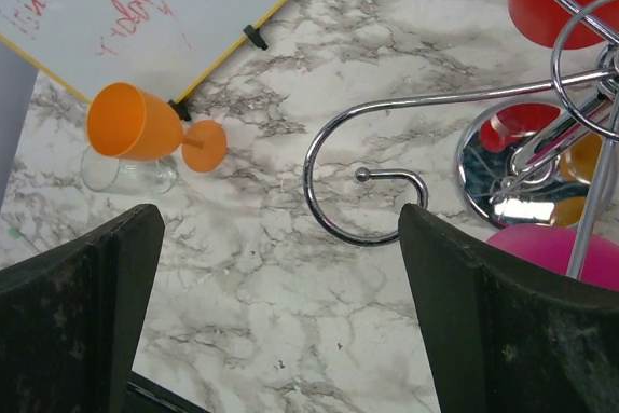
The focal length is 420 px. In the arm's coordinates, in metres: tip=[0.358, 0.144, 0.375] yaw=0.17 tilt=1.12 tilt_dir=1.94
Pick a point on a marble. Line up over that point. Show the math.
Marble: at (275, 316)
Where the gripper would land: (414, 235)
Offset right in the picture ≈ -0.174 m
Offset up in the picture ≈ -0.094 m
Picture right, in the arm's axes = (cos(yaw), sin(yaw)) = (cos(0.17), sin(0.17)) = (0.986, 0.169)
Picture up, in the arm's axes = (-sin(yaw), cos(yaw)) = (-0.169, 0.986)
Move = offset right × picture right + offset up × picture up = -0.174 × (0.986, 0.169) + (-0.094) × (-0.169, 0.986) = (-0.156, -0.122) m
New position = tip + move = (0.358, 0.144) + (-0.156, -0.122) = (0.202, 0.022) m
Length of the move = √((-0.156)² + (-0.122)²) = 0.198 m
Lined up before moving (within 0.02 m)? 0.198 ≥ 0.02, so no
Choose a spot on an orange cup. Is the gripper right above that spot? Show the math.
Orange cup: at (132, 124)
Where the gripper would land: (414, 235)
Offset right in the picture ≈ -0.303 m
Offset up in the picture ≈ 0.135 m
Picture right, in the arm's axes = (cos(yaw), sin(yaw)) = (cos(0.17), sin(0.17)) = (0.986, 0.169)
Picture up, in the arm's axes = (-sin(yaw), cos(yaw)) = (-0.169, 0.986)
Move = offset right × picture right + offset up × picture up = -0.303 × (0.986, 0.169) + 0.135 × (-0.169, 0.986) = (-0.322, 0.082) m
New position = tip + move = (0.358, 0.144) + (-0.322, 0.082) = (0.036, 0.226) m
Length of the move = √((-0.322)² + 0.082²) = 0.332 m
Lined up (within 0.02 m)? 0.332 ≥ 0.02, so no
